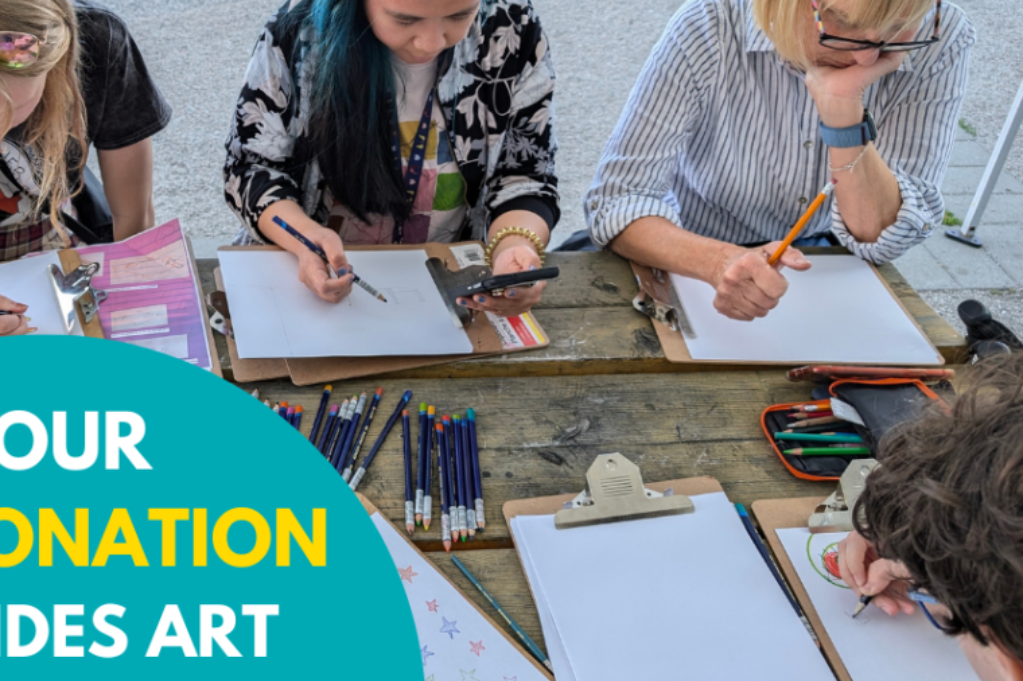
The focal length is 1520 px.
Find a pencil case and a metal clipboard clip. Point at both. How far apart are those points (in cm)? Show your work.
Pencil case: at (852, 417), depth ≈ 140.3 cm
Metal clipboard clip: at (618, 497), depth ≈ 132.0 cm
Gap across the image ≈ 24.2 cm
Depth gap = 140.3 - 132.0 = 8.3 cm
Distance = sqrt(gap across the image^2 + depth gap^2) = sqrt(24.2^2 + 8.3^2) = 25.6 cm
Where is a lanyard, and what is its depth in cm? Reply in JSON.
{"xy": [415, 162], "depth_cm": 175.9}
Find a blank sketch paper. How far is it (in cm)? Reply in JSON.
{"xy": [688, 653], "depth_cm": 121.7}
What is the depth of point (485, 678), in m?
1.202
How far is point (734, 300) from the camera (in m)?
1.510
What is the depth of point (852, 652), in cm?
122.5
